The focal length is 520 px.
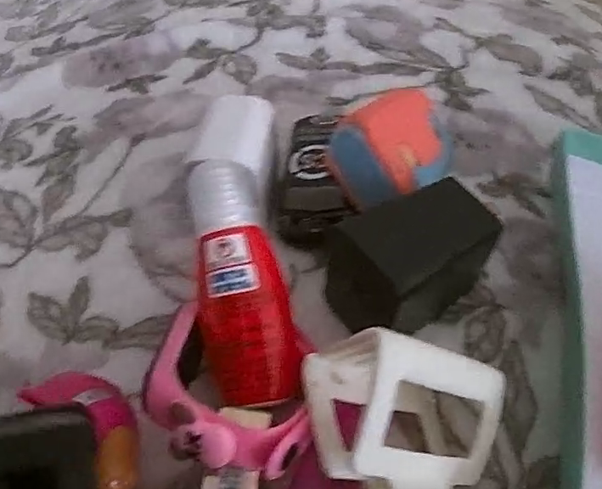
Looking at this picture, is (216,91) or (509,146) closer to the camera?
(509,146)

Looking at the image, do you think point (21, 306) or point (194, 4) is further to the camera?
point (194, 4)

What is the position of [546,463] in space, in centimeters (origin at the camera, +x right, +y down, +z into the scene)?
(8.1, 6.1, 14.3)

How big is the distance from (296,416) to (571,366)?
0.09 meters

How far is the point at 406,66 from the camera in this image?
28.3 cm

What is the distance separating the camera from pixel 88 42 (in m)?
0.35

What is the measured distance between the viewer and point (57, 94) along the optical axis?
0.977ft

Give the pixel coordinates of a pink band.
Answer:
[198, 409]

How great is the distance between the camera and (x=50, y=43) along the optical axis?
1.187 feet

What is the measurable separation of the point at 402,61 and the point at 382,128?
0.427ft

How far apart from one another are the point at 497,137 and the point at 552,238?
62 mm

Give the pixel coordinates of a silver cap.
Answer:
(232, 134)

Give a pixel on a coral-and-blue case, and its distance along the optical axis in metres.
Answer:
(389, 150), 0.176 metres

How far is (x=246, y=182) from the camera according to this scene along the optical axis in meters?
0.16

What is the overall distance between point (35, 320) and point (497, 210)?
7.61 inches

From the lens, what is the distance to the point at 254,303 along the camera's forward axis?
0.480ft

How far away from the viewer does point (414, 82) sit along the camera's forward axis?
0.892 ft

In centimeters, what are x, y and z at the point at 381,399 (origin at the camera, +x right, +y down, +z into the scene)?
(1.8, 3.3, 11.2)

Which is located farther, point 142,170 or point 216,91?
point 216,91

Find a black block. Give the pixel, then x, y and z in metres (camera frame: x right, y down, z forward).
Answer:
(410, 256), at (0.031, 0.002, 0.145)

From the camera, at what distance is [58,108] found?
287 millimetres
